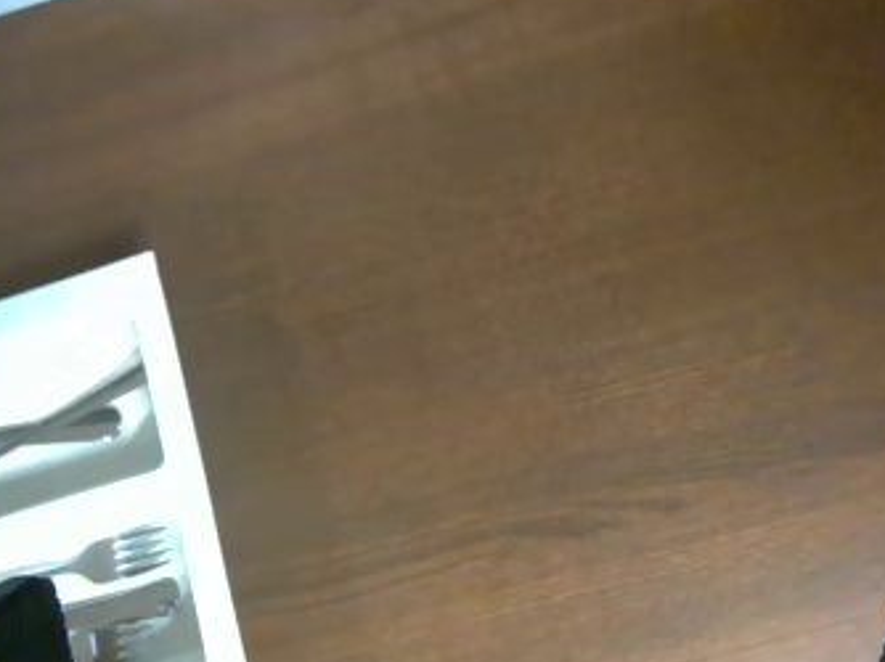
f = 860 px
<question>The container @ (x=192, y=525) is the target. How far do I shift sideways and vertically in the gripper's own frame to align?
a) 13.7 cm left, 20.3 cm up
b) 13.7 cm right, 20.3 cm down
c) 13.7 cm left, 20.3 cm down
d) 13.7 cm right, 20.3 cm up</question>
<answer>c</answer>
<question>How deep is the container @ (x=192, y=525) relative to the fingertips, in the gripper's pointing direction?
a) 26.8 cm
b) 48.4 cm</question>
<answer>a</answer>
